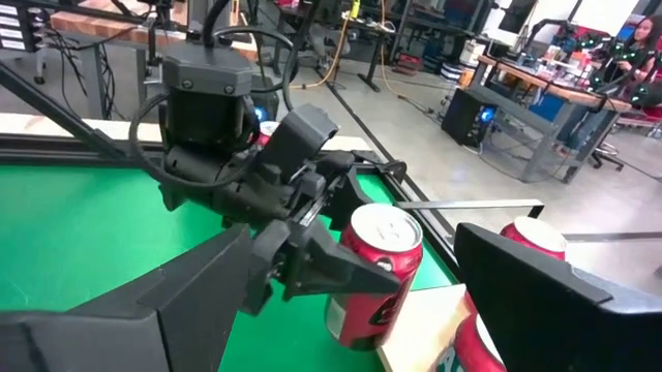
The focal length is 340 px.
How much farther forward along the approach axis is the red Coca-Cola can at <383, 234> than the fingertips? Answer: 0.123 m
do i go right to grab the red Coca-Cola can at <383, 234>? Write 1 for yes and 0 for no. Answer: 1
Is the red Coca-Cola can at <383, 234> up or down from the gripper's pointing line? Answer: down
